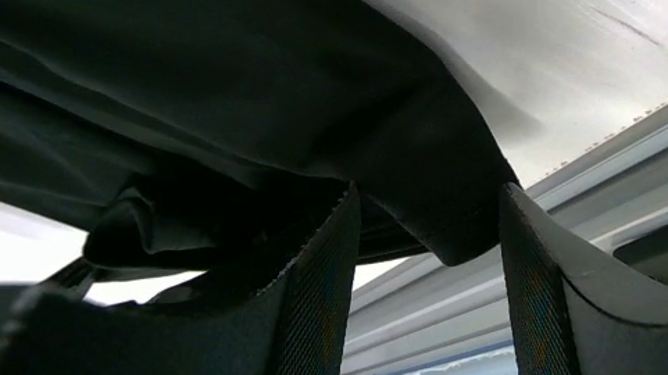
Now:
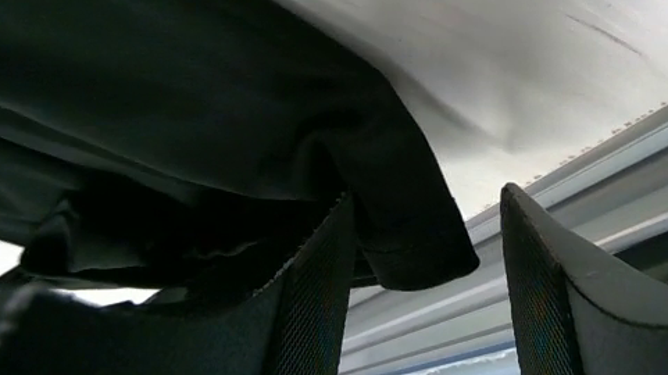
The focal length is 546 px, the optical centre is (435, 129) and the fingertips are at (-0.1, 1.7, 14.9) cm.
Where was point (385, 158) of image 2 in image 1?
[434, 133]
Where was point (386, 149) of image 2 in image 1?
[436, 124]
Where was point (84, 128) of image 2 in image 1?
[159, 111]
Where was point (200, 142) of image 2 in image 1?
[262, 124]
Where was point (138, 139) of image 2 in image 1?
[206, 121]
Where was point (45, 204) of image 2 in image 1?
[113, 189]
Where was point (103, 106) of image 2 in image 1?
[178, 90]
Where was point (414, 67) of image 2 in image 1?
[463, 50]
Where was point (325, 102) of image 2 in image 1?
[383, 82]
